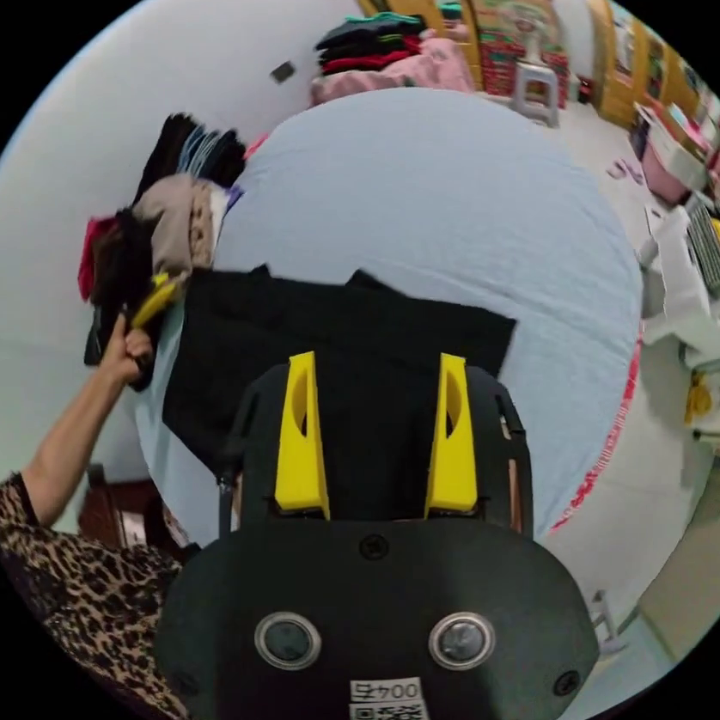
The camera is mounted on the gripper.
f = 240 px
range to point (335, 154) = 17.7 inches
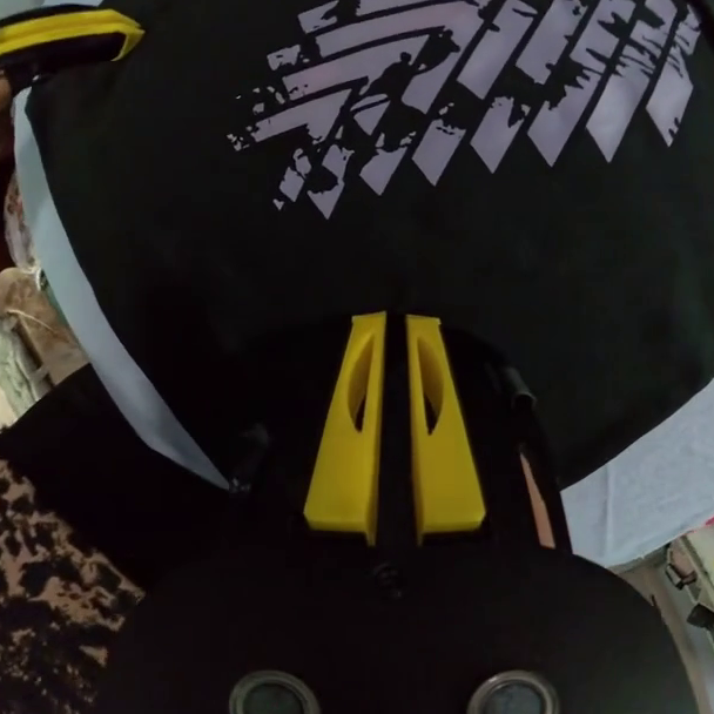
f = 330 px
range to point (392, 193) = 6.8 inches
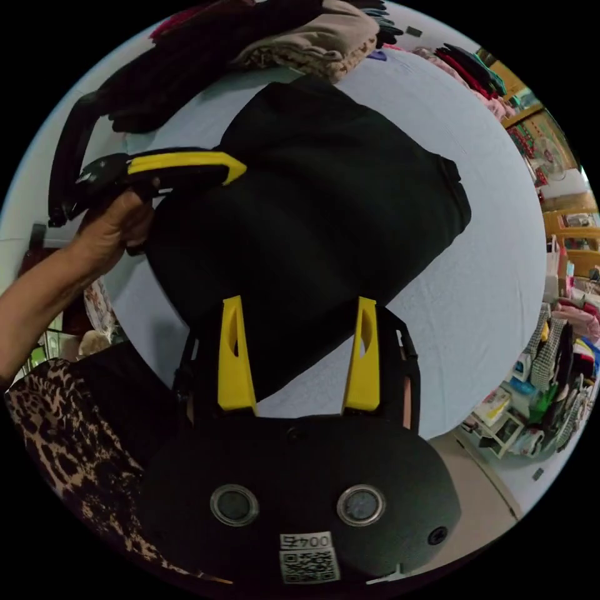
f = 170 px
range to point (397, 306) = 7.9 inches
